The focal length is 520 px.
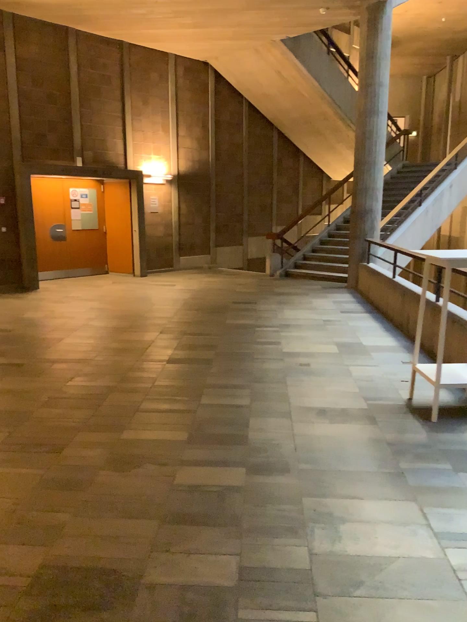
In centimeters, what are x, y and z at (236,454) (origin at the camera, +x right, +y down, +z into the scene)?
(2, 93, 319)

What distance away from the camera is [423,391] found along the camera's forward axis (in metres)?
4.16

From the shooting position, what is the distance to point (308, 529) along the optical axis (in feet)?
8.05

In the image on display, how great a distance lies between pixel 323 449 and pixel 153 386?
1.68 m

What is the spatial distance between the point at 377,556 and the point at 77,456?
182 centimetres

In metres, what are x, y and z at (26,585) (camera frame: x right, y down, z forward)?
(-0.83, 1.14, 2.09)

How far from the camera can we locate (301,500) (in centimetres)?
269

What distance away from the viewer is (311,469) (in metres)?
3.02

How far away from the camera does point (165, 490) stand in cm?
278

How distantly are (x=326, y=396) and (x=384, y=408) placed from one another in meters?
0.47

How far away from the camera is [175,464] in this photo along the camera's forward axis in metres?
3.07

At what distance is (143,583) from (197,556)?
0.26 metres

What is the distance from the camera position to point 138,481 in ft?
9.43

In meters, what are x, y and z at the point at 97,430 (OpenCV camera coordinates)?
(-0.92, 0.86, 3.54)

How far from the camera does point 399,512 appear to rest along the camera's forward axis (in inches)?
102

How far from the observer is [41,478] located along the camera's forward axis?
2.91 m

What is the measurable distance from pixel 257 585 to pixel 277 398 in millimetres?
2066
